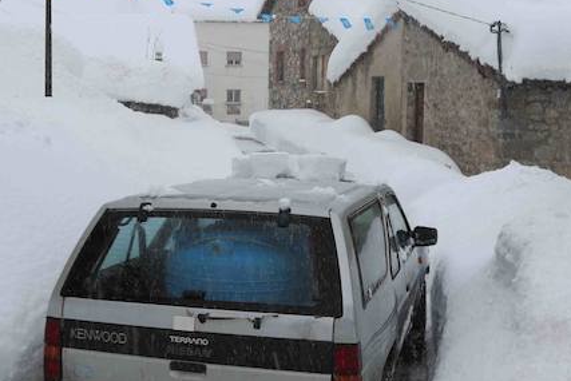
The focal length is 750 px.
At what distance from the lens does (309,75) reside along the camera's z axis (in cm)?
2559

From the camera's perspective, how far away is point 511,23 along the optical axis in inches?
509

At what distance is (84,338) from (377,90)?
16.9m

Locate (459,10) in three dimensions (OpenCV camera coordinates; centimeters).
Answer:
(329, -343, 1440)

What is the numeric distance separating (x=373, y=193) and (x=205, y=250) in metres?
1.45

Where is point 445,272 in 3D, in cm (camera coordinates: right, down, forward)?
(161, 82, 763)

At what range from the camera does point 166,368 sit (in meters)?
3.49

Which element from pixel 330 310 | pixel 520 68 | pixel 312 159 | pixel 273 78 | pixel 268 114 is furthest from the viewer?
pixel 273 78

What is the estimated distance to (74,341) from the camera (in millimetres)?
3622

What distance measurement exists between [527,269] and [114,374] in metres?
3.13

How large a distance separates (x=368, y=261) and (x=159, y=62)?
64.3 feet

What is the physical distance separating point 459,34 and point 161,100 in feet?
30.6

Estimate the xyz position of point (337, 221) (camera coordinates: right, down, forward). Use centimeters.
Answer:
(25, 15, 367)

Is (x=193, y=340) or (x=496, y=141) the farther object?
(x=496, y=141)

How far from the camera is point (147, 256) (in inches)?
151

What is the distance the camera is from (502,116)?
13.1 m

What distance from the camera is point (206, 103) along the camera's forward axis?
47.2m

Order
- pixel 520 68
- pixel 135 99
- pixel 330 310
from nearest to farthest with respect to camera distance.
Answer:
pixel 330 310 → pixel 520 68 → pixel 135 99

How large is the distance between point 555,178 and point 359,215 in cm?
726

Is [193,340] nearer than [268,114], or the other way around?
[193,340]

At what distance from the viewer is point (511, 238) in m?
6.20

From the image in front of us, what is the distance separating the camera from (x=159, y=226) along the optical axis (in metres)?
4.06

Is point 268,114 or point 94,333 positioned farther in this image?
point 268,114
